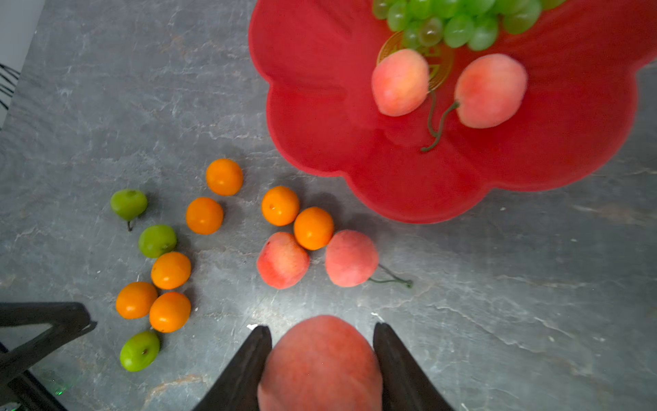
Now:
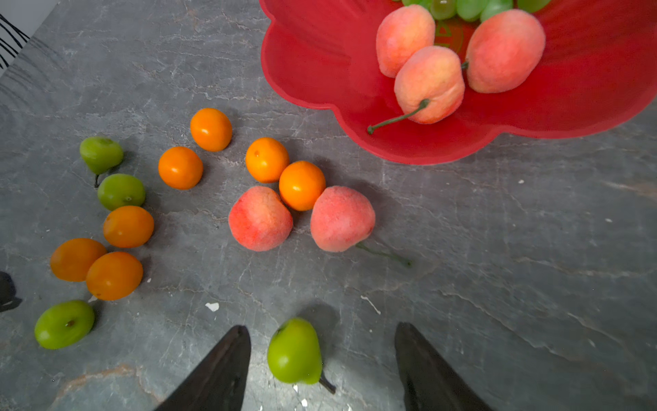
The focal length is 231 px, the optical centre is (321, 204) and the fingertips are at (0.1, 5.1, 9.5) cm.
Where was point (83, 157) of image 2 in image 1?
[114, 210]
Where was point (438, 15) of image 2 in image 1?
[427, 43]
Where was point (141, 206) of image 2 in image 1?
[176, 249]
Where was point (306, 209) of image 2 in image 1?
[319, 248]
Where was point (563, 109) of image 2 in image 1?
[546, 152]
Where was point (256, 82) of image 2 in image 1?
[256, 118]
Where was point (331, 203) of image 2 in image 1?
[341, 253]
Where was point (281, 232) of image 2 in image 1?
[301, 273]
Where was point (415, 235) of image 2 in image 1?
[413, 260]
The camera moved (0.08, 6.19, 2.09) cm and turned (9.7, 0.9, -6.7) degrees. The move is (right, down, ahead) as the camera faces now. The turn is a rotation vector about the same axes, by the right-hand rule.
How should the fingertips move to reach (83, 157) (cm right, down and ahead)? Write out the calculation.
In image 1: (114, 210)
Lens distortion: small
Without the rotation = (114, 210) rotated by (-9.7, -0.9, 6.7) degrees = (104, 225)
Disparity in y = 225 - 157 = 68 px
Pixels from centre = 225 - 204 = 21 px
Depth = (focal length · move down - pixels from centre · move ahead) / disparity = (231 · 6.19 - 21 · 2.09) / 68 = (1429.89 - 43.89) / 68 = 1386 / 68 = 20.4 cm
Right of the camera ≈ -21.1 cm
Down from the camera ≈ -3.9 cm
From the fingertips = (right, down, depth) - fingertips = (-21.1, -3.9, 20.4) - (0.1, 5.1, 9.5) = (-21.2, -9.0, 10.9) cm
Between the fingers? no
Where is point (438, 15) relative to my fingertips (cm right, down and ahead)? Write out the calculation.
In image 1: (427, 43)
Lens distortion: small
Without the rotation = (427, 43) rotated by (-9.7, -0.9, 6.7) degrees = (428, 108)
Disparity in y = 108 - 15 = 93 px
Pixels from centre = 108 - 204 = -96 px
Depth = (focal length · move down - pixels from centre · move ahead) / disparity = (231 · 6.19 - (-96) · 2.09) / 93 = (1429.89 - (-200.64)) / 93 = 1630.53 / 93 = 17.5 cm
Right of the camera ≈ 9.0 cm
Down from the camera ≈ -13.4 cm
From the fingertips = (right, down, depth) - fingertips = (9.0, -13.4, 17.5) - (0.1, 5.1, 9.5) = (8.9, -18.5, 8.0) cm
Between the fingers? no
